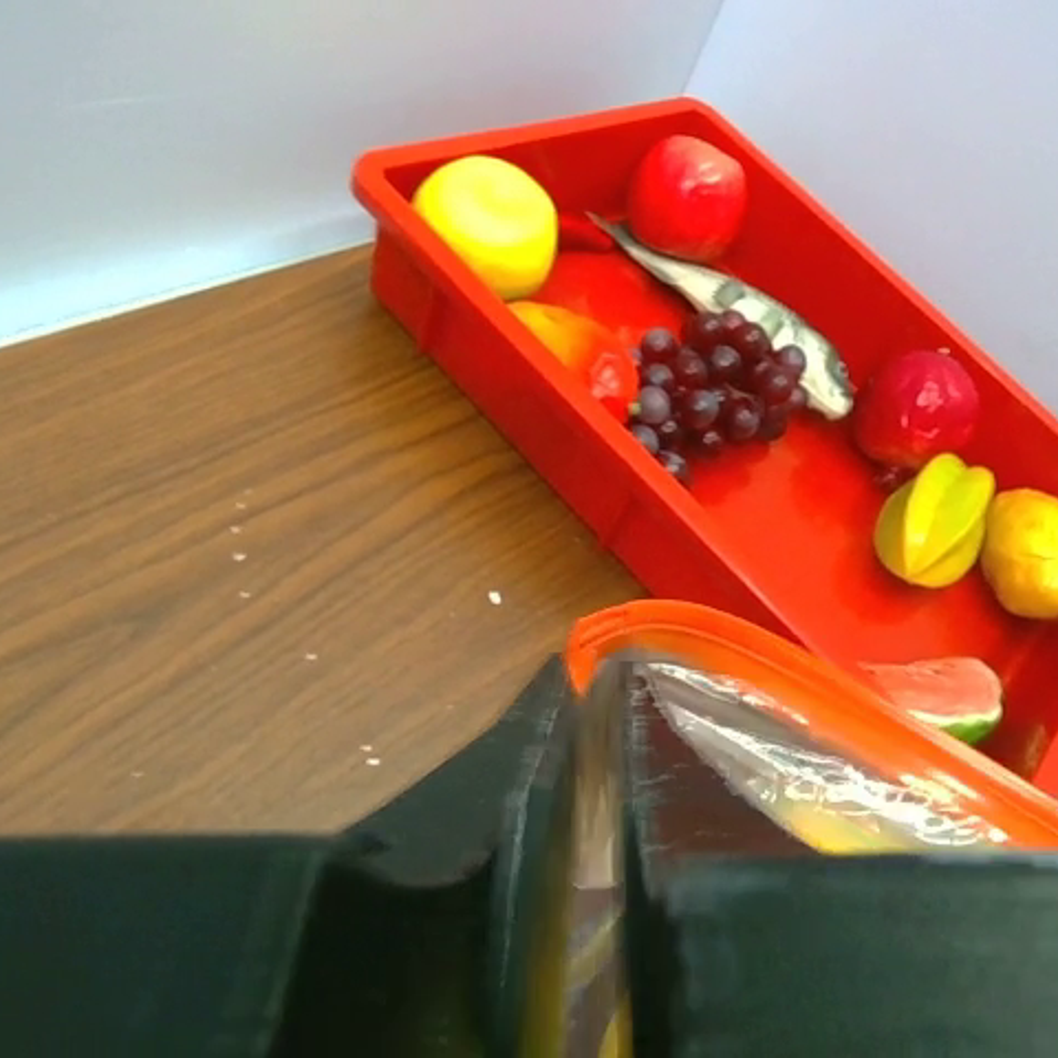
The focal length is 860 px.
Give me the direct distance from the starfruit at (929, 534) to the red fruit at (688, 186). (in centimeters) Roughly 27 cm
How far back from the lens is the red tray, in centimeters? Roughly 48 cm
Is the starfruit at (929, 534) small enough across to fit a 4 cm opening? No
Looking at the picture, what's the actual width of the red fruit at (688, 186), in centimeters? Roughly 7 cm
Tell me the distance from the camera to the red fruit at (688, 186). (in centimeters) Roughly 54 cm
